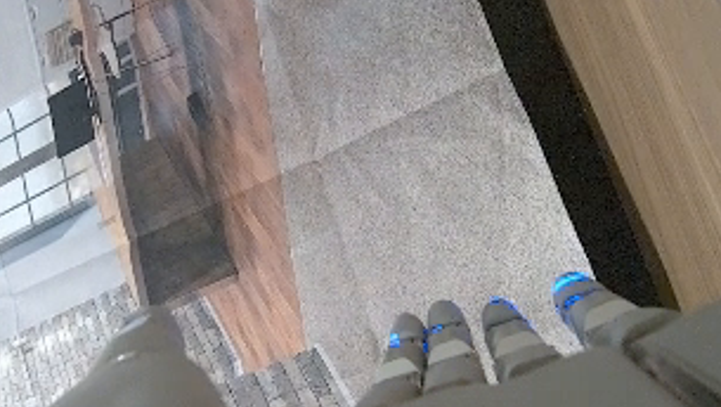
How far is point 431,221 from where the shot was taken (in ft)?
1.673

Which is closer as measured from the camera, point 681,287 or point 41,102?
point 681,287

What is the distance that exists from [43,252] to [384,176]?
0.413 metres

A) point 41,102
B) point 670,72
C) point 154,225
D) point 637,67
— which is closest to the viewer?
point 670,72

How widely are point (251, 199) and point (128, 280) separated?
0.167 meters

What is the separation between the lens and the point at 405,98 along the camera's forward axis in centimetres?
53.4

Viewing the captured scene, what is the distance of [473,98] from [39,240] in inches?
20.22

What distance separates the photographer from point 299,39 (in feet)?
1.853

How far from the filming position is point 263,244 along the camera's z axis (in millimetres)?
538

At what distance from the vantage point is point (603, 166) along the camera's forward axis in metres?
0.515

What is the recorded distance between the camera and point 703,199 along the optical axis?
1.212ft

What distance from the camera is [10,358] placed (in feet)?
1.890

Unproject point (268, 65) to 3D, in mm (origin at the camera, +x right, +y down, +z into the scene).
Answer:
(-101, -134, 568)

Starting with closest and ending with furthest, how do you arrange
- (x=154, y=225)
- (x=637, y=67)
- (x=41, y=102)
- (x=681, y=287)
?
1. (x=637, y=67)
2. (x=681, y=287)
3. (x=154, y=225)
4. (x=41, y=102)

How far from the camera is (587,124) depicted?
52.5 cm

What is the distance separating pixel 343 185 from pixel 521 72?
0.199 meters

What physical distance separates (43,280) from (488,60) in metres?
0.539

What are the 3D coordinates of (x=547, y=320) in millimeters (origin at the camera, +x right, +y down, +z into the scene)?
(161, 97, 473)

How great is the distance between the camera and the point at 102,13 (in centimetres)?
62.1

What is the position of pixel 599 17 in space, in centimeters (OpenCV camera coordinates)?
(18.1, -12.9, 44.1)

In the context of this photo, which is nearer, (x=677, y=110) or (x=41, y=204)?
(x=677, y=110)

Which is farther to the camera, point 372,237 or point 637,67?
point 372,237

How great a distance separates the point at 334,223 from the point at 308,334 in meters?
0.106
